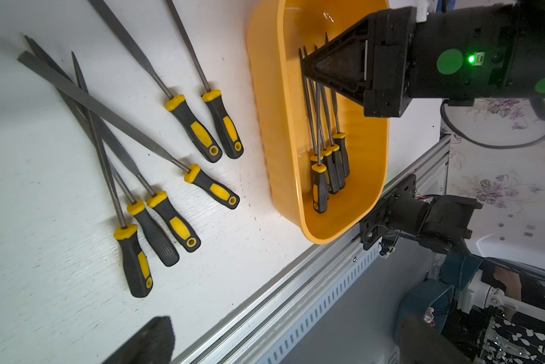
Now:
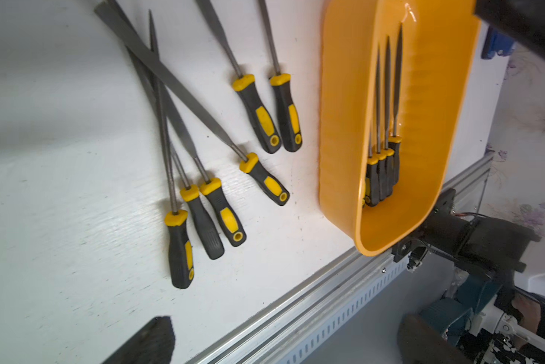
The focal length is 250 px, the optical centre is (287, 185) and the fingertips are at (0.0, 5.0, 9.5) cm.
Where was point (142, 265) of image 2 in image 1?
[100, 280]
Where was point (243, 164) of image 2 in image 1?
[186, 175]
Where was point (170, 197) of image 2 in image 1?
[117, 213]
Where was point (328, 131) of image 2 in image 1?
[267, 136]
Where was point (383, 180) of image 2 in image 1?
[333, 174]
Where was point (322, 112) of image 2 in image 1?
[260, 120]
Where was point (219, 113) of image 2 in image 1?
[157, 132]
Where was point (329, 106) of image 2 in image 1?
[264, 113]
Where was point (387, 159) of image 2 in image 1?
[334, 154]
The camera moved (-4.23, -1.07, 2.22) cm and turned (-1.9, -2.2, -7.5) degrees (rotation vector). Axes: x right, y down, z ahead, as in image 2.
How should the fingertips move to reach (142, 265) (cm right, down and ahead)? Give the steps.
Match in image 1: (100, 280)
Lens distortion: small
With the camera's turn undone = (100, 280) rotated by (1.9, 2.2, 7.5) degrees = (107, 245)
Parallax in x = 107 - 142 = -35 px
Pixels from centre = 107 - 287 = -180 px
Depth = (focal length * move right - pixels from centre * move ahead) / parallax = (250 * (-4.23) - (-180) * 2.22) / (-35) = (-1057.5 - (-399.6)) / (-35) = -657.9 / (-35) = 18.8 cm
Right of the camera ≈ -10.9 cm
Down from the camera ≈ 5.6 cm
Offset = (right, down, depth) - fingertips = (-10.9, 5.6, 18.8) - (0.0, 5.0, 9.5) = (-10.9, 0.6, 9.3) cm
Would the fingertips close on that exact spot? no
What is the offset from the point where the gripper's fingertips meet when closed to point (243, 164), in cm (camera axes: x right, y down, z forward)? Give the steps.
Match in image 1: (186, 175)
Lens distortion: small
With the camera's turn undone = (186, 175) rotated by (1.9, 2.2, 7.5) degrees = (199, 155)
Parallax in x = 199 - 243 = -44 px
Pixels from centre = 199 - 287 = -88 px
Depth = (focal length * move right - pixels from centre * move ahead) / parallax = (250 * (-4.23) - (-88) * 2.22) / (-44) = (-1057.5 - (-195.36)) / (-44) = -862.14 / (-44) = 19.6 cm
Right of the camera = (x - centre x) * depth / focal length = (243 - 287) * 19.6 / 250 = -3.4 cm
Down from the camera = (y - centre y) * depth / focal length = (164 - 185) * 19.6 / 250 = -1.6 cm
Offset = (right, down, depth) - fingertips = (-3.4, -1.6, 19.6) - (0.0, 5.0, 9.5) = (-3.4, -6.6, 10.1) cm
Would the fingertips close on that exact spot? no
